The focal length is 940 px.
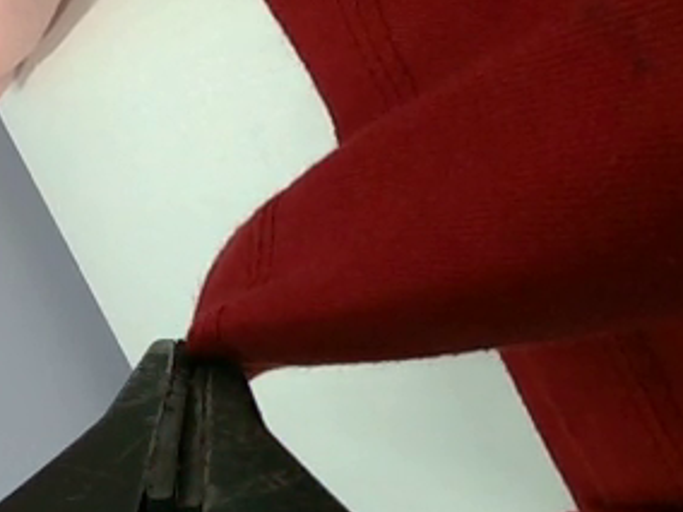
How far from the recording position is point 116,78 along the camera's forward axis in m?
0.25

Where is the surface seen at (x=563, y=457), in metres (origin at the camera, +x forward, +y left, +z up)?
(0.174, -0.040, -0.036)

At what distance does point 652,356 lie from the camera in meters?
0.15

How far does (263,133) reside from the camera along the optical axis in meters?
0.21

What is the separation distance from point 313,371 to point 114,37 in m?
0.10

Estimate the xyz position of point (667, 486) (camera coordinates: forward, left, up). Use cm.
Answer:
(15.9, -5.3, -3.8)

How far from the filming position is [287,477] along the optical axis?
0.09m

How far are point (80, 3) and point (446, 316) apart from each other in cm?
17.2

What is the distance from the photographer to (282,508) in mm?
83

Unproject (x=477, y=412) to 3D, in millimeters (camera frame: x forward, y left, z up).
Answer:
(194, -27, -32)

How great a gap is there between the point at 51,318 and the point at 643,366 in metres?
0.29

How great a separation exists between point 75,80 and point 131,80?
0.04 m

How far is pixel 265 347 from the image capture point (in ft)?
0.43

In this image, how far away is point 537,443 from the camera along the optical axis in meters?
0.18

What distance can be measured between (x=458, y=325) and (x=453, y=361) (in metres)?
0.08

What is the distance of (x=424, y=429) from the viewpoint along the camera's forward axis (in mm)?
214

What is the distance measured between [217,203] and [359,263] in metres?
0.13

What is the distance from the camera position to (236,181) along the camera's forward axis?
0.746 feet
